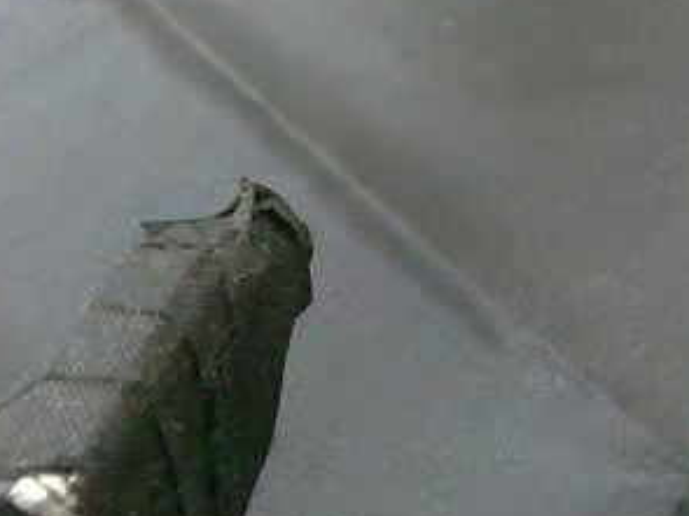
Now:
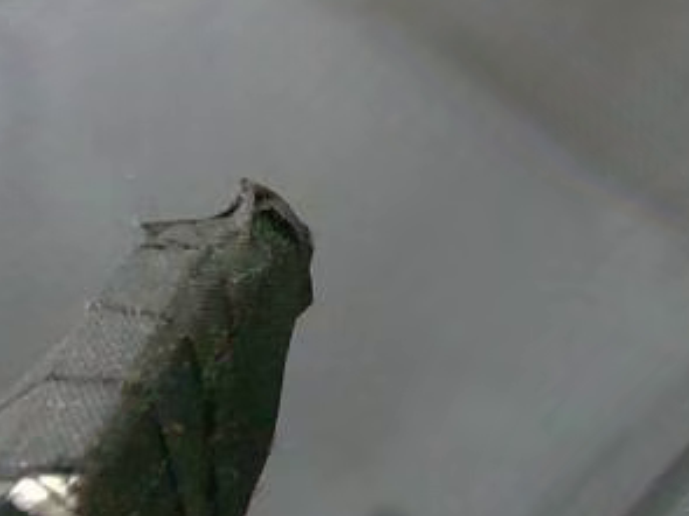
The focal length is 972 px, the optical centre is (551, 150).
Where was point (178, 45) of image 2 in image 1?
[72, 138]
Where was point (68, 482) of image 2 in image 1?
on the gripper
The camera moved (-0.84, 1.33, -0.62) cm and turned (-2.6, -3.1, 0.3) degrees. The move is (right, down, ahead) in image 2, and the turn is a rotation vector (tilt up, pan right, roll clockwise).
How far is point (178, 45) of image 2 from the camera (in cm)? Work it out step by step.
Match in image 1: (72, 138)
Lens distortion: small
Without the rotation = (72, 138) rotated by (2.6, 3.1, -0.3) degrees = (135, 97)
Parallax in y = 97 - 45 = 52 px
Pixels from centre = 97 - 150 = -53 px
Depth = (focal length · move down - pixels from centre · move ahead) / parallax = (972 · 1.33 - (-53) · (-0.62)) / 52 = (1292.76 - 32.86) / 52 = 1259.9 / 52 = 24.2 cm
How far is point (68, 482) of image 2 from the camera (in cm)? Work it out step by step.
Match in image 1: it moves with the camera, so can't triangulate
Depth by eye ≈ 5.9 cm
